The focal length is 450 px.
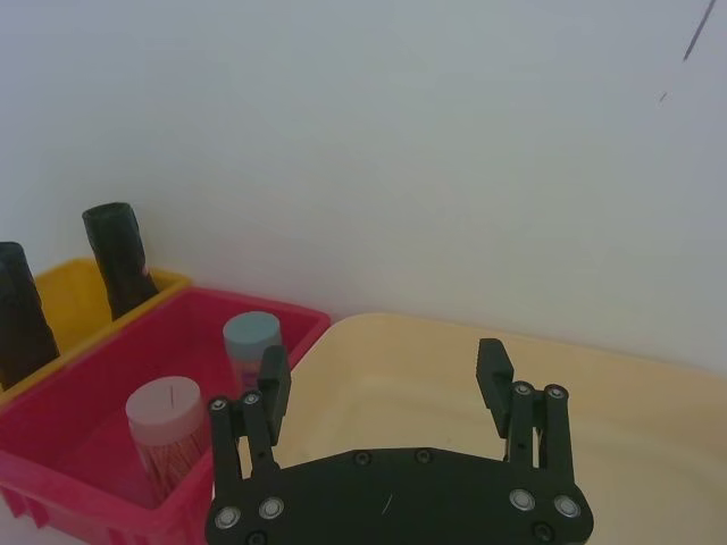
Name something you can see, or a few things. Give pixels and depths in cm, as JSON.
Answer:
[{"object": "garbage bag", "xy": [118, 256], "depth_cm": 44.1}]

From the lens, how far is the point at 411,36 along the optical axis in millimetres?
330

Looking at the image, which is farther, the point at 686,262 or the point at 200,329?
the point at 200,329

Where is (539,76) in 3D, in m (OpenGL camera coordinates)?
(0.121, 0.137, -0.309)

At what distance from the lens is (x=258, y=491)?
4.19 inches

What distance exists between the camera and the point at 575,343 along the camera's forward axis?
0.39 meters

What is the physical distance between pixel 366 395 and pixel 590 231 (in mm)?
249

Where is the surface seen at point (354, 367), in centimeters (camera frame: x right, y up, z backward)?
(-1.0, -9.3, -43.9)

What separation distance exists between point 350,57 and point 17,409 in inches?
14.53

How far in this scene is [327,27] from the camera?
350 mm

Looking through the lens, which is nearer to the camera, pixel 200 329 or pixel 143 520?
pixel 143 520

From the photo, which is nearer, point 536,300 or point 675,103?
point 675,103

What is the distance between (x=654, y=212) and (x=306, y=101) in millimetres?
286

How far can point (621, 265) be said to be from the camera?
0.34 metres

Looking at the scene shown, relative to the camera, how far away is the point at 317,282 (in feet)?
1.51

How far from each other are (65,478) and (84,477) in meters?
0.10

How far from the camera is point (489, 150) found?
343 millimetres

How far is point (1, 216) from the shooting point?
1.969 ft
